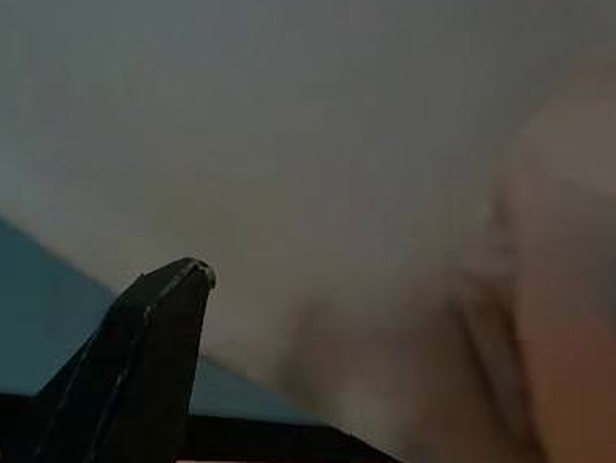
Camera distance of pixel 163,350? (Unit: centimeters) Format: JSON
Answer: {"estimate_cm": 9.1}
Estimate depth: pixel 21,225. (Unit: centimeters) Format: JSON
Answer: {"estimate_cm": 20.2}
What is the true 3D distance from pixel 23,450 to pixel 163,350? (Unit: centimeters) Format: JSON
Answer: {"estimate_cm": 2.2}
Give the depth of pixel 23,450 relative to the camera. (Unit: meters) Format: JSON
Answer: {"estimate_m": 0.075}
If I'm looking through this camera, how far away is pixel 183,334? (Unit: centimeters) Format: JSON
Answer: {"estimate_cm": 9.9}
